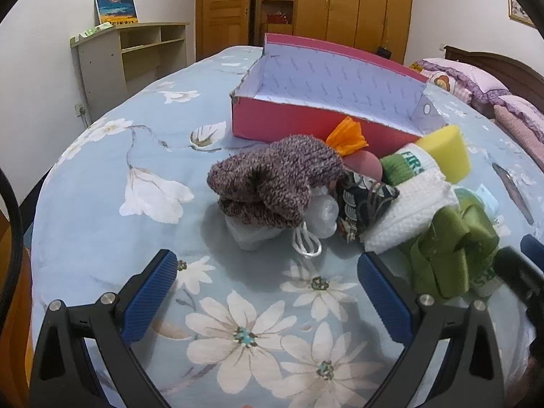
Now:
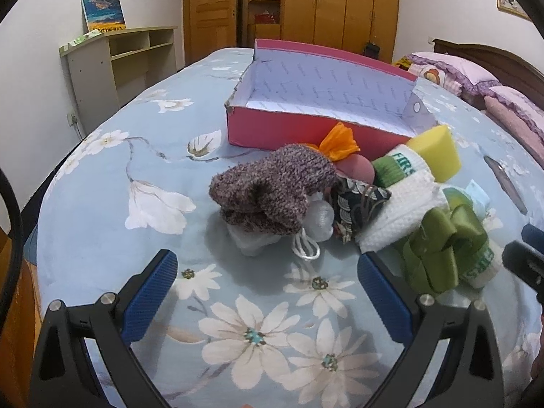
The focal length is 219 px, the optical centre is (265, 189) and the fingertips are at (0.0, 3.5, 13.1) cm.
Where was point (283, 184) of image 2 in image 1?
[285, 173]
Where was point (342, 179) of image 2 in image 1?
[348, 172]
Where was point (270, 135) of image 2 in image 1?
[275, 128]
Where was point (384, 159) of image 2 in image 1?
[392, 157]
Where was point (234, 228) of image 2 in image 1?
[232, 219]
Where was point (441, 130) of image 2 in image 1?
[451, 131]
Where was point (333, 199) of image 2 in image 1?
[338, 195]
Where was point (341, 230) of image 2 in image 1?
[345, 227]
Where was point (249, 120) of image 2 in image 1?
[255, 111]
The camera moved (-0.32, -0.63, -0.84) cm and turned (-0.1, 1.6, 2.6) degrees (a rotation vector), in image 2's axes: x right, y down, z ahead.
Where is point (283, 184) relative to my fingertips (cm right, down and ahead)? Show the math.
Match in image 1: (285, 173)
Lens distortion: small
With the camera's turn undone = (285, 173) rotated by (0.1, -1.6, -2.6) degrees = (278, 172)
Shift in y = 172 - 184 = -12 px
Pixels from centre = 172 - 189 = -17 px
Depth = (focal length * move down - pixels from centre * move ahead) / shift = (219 * (-0.63) - (-17) * (-0.84)) / (-12) = (-137.97 - 14.28) / (-12) = -152.25 / (-12) = 12.7 cm
Right of the camera = (x - centre x) * depth / focal length = (283 - 265) * 12.7 / 219 = 1.0 cm
Down from the camera = (y - centre y) * depth / focal length = (184 - 189) * 12.7 / 219 = -0.3 cm
From the fingertips = (right, down, depth) - fingertips = (1.0, -0.3, 12.7) - (0.0, 3.5, 13.1) = (1.0, -3.8, -0.4) cm
Between the fingers? no
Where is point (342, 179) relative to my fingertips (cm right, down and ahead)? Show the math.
Match in image 1: (348, 172)
Lens distortion: small
With the camera's turn undone = (348, 172) rotated by (0.1, -1.6, -2.6) degrees = (340, 168)
Shift in y = 168 - 179 = -11 px
Pixels from centre = 168 - 189 = -21 px
Depth = (focal length * move down - pixels from centre * move ahead) / shift = (219 * (-0.63) - (-21) * (-0.84)) / (-11) = (-137.97 - 17.64) / (-11) = -155.61 / (-11) = 14.1 cm
Right of the camera: about 5.2 cm
Down from the camera: about -0.7 cm
From the fingertips = (right, down, depth) - fingertips = (5.2, -0.7, 14.1) - (0.0, 3.5, 13.1) = (5.2, -4.2, 1.0) cm
Between the fingers? no
